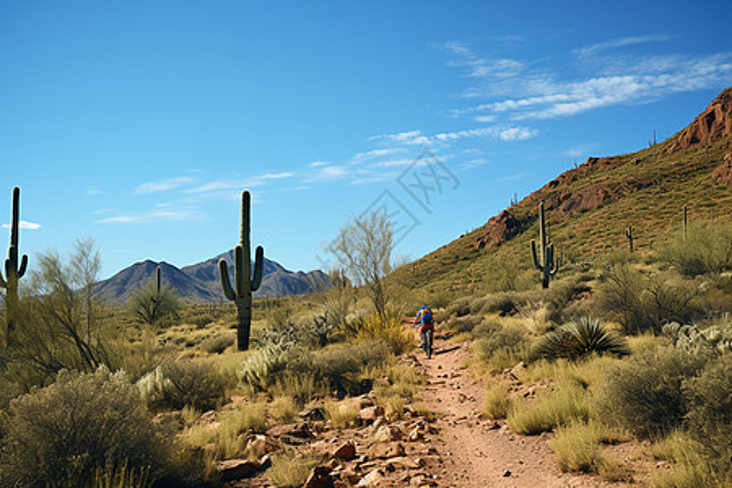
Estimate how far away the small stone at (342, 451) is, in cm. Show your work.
Endpoints: (331, 454), (356, 454)
Real size ≈ 32.1 cm
Size in pixels = 356 - 331 = 25 px
Focal length ≈ 500 px
Depth = focal length × real size / size in pixels = 500 × 32.1 / 25 = 642.0 cm
